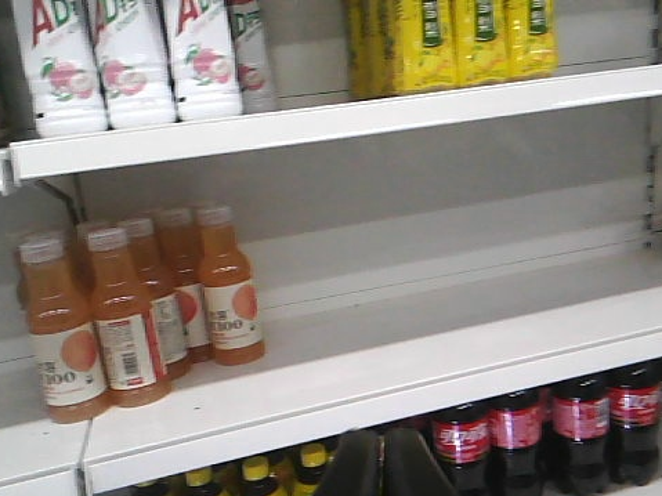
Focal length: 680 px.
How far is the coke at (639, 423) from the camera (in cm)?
99.8
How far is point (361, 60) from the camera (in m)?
0.878
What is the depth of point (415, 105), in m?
0.636
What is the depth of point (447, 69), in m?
0.744
